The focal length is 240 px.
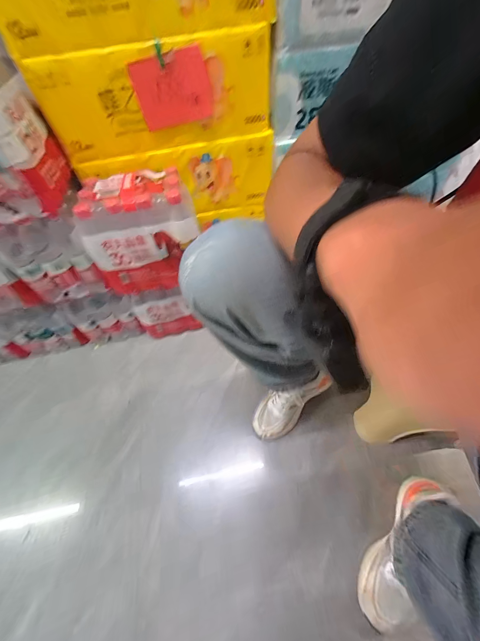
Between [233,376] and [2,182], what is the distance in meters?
0.650

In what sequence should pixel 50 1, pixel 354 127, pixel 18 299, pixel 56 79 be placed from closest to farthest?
pixel 354 127
pixel 50 1
pixel 56 79
pixel 18 299

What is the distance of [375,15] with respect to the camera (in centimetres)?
51.2

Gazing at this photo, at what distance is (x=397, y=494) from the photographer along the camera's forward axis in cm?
53.3

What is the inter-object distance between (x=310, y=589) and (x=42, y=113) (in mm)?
1102

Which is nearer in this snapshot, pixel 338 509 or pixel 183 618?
pixel 183 618

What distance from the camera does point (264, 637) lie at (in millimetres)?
434

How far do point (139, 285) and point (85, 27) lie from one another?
0.489m

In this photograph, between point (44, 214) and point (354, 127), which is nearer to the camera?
point (354, 127)

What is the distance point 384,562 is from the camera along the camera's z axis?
0.445 m

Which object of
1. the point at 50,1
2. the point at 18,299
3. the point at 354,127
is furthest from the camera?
the point at 18,299

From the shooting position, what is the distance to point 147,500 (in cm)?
57.9

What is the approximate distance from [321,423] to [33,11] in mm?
995

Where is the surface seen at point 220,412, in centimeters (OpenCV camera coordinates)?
(-5.4, 26.0, 69.4)

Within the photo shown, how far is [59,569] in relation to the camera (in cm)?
51.6

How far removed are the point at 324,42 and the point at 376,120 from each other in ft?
1.583

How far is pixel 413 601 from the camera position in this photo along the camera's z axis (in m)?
0.380

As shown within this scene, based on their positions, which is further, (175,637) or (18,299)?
(18,299)

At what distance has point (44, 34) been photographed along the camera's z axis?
1.484 feet

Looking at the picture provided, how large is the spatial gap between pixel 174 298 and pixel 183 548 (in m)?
0.589

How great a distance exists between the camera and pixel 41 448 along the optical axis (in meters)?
0.677

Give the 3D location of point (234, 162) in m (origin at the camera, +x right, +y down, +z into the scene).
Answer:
(-0.014, -0.413, 0.641)

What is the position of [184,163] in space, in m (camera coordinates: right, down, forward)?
(-0.143, -0.402, 0.625)
